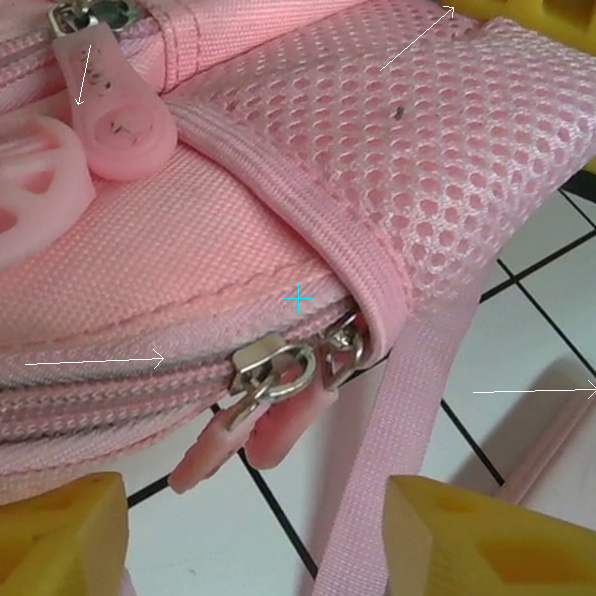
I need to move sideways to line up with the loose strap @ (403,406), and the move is seven centimetres to the right.
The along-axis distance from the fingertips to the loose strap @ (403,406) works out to fourteen centimetres.
